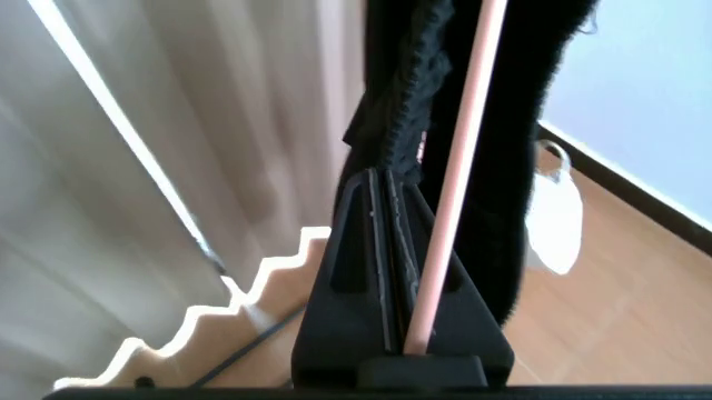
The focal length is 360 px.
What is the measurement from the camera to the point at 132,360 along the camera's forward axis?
1092 mm

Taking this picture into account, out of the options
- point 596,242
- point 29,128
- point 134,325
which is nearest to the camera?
point 29,128

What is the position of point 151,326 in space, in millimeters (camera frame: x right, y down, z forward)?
(-578, 354, 1027)

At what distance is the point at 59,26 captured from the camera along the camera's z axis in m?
0.501

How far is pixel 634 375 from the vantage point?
3.579 ft

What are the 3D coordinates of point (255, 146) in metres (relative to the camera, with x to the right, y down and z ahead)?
(-0.233, -0.133, 0.854)

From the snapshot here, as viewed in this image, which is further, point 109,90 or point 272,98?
point 272,98

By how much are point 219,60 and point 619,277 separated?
4.667 feet

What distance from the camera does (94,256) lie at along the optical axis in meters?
0.767

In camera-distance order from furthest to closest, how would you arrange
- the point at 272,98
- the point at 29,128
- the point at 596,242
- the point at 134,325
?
the point at 596,242
the point at 134,325
the point at 272,98
the point at 29,128

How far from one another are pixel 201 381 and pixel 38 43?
94.7cm

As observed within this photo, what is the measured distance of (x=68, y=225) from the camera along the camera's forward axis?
2.259ft

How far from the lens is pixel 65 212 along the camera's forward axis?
669 millimetres

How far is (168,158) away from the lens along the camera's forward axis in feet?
2.408

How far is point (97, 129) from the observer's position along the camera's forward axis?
61.5 centimetres

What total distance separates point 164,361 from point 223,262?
384mm

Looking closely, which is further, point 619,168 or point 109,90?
point 619,168

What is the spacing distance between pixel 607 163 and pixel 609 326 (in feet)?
1.747

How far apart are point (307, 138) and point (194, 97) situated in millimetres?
320

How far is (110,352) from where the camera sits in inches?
39.32

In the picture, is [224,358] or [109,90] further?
[224,358]

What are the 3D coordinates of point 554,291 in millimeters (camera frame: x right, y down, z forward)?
(695, 309, 1248)

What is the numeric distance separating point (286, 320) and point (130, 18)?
36.55 inches
